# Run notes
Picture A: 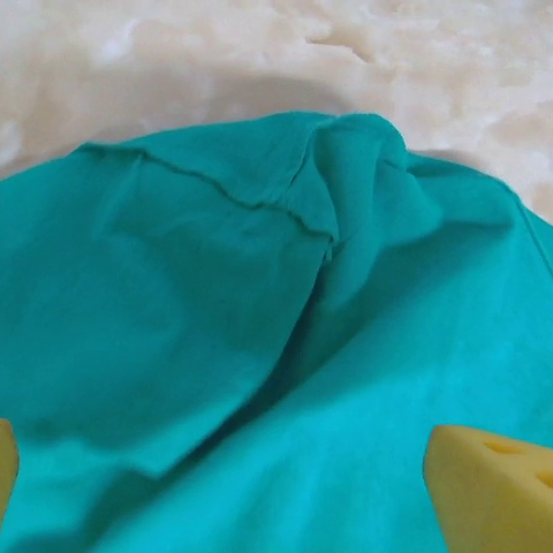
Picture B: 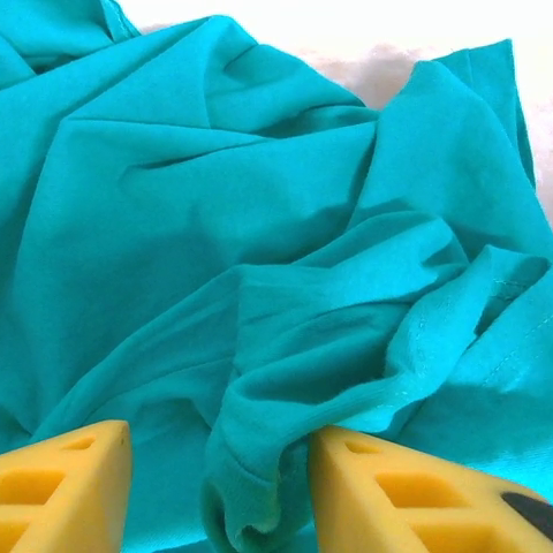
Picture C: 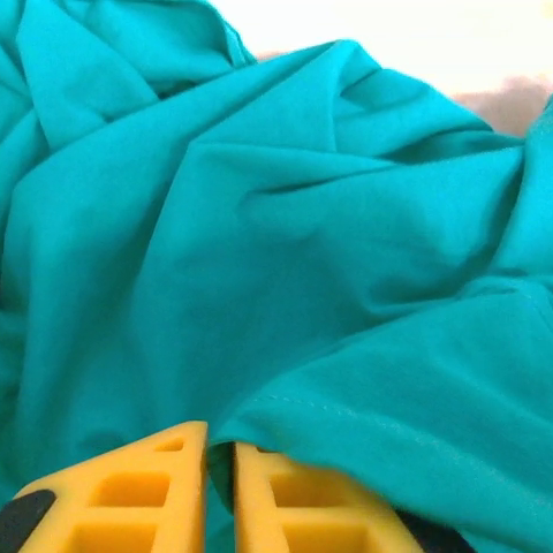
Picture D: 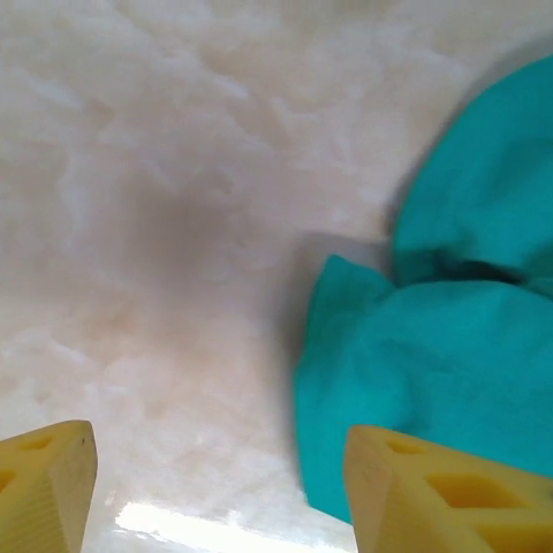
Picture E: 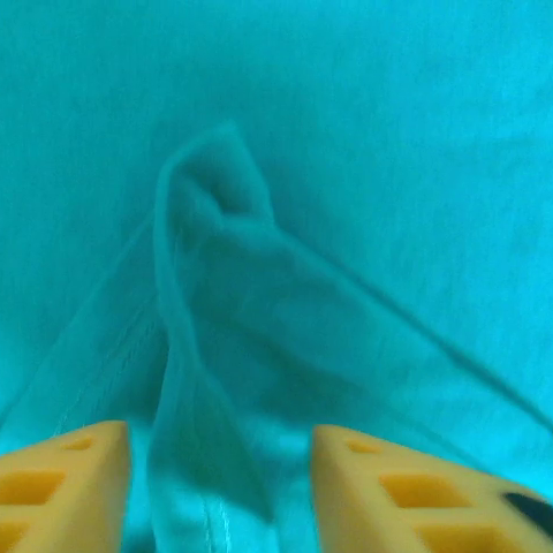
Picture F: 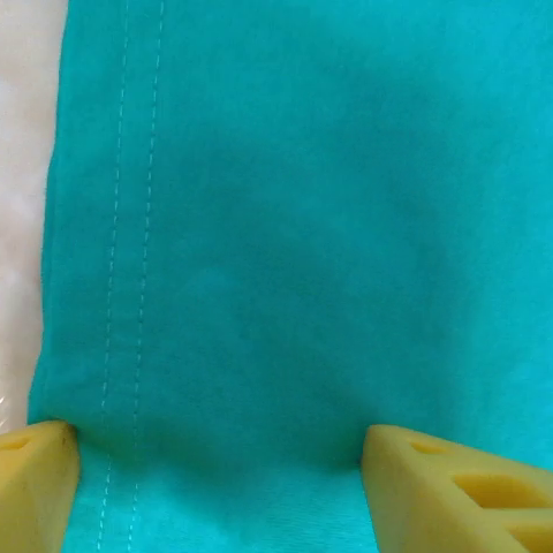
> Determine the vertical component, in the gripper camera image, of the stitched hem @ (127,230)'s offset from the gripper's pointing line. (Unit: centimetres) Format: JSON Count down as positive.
{"down_cm": -4}
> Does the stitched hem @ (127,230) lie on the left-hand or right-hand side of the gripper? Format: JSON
{"result": "left"}
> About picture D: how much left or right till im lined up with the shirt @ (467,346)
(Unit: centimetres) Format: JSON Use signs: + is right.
{"right_cm": 8}
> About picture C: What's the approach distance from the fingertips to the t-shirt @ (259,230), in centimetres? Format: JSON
{"result_cm": 7}
